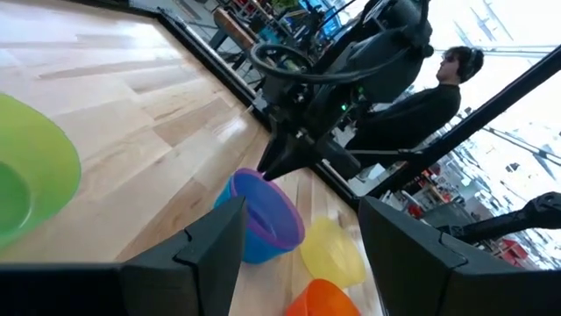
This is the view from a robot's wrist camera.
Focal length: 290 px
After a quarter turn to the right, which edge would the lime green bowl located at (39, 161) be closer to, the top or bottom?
Top.
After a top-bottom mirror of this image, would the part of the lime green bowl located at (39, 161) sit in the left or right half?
Left.
